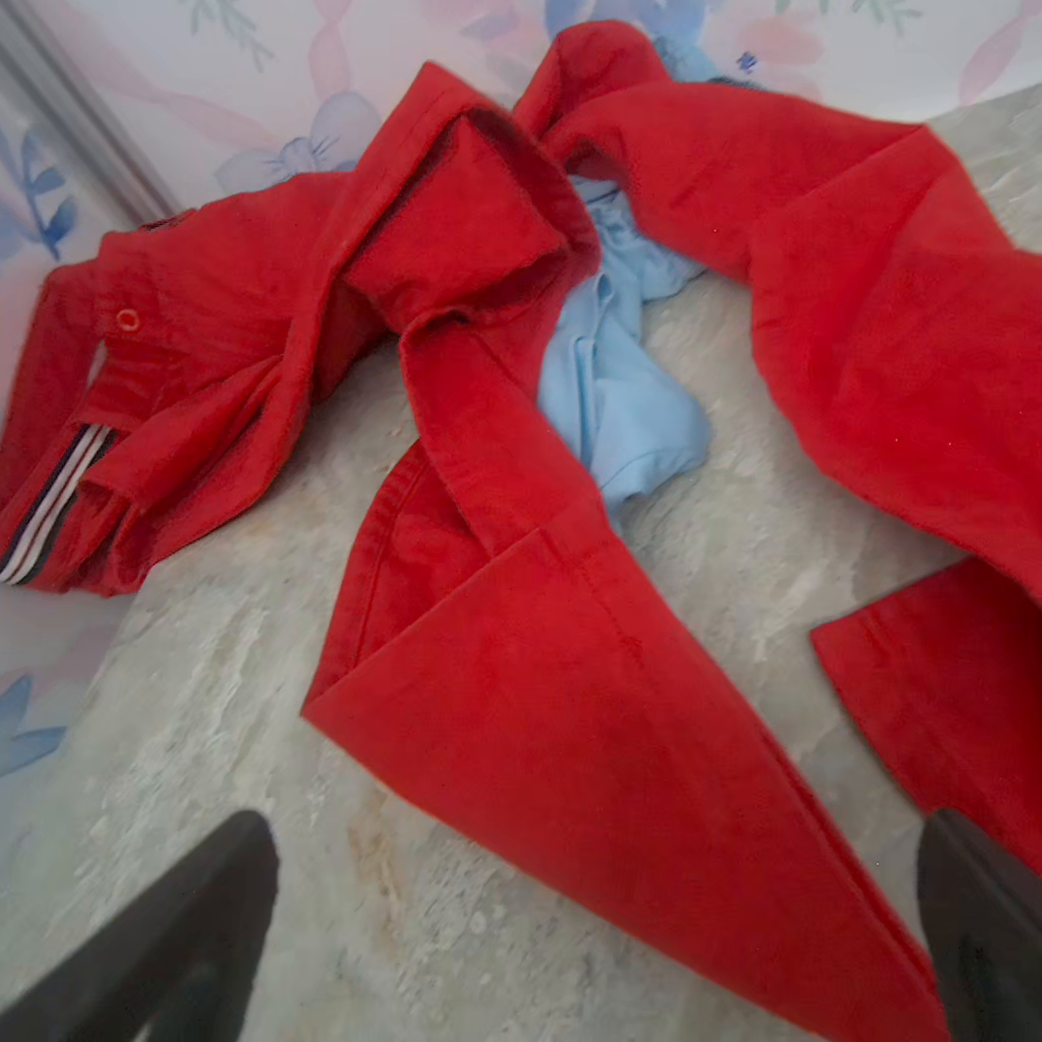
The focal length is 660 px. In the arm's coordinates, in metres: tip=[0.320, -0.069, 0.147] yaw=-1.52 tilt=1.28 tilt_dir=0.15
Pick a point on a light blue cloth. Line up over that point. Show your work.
Light blue cloth: pixel (627, 418)
Going straight down, the gripper lands at: (735, 1002)
Error right in the image ≈ -0.012 m
Error up in the image ≈ 0.186 m
Image right, in the arm's axes = (cos(yaw), sin(yaw)) = (cos(-1.52), sin(-1.52)) = (0.051, -0.999)
Image up, in the arm's axes = (-sin(yaw), cos(yaw)) = (0.999, 0.051)
Move = error right · image right + error up · image up = -0.012 · (0.051, -0.999) + 0.186 · (0.999, 0.051) = (0.185, 0.021) m
Target = tip + move = (0.320, -0.069) + (0.185, 0.021) = (0.505, -0.048) m
Length of the move = √(0.185² + 0.021²) = 0.186 m
Lined up to begin with (within 0.02 m)? 0.186 ≥ 0.02, so no
